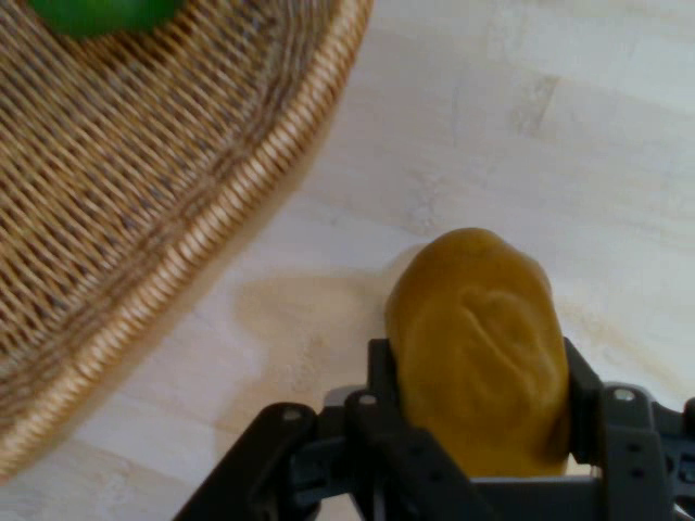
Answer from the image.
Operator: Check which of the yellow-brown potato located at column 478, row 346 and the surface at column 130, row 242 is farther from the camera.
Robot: The surface at column 130, row 242 is further away.
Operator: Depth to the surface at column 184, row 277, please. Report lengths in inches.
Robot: Depth: 7.3 inches.
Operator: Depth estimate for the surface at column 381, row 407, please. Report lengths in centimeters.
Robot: Looks like 13.3 centimeters.
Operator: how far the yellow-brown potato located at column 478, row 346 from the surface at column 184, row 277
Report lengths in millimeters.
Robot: Just about 84 millimeters.
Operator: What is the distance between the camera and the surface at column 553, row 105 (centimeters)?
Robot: I'd say 24.8 centimeters.
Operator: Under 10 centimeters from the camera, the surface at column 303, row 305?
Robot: no
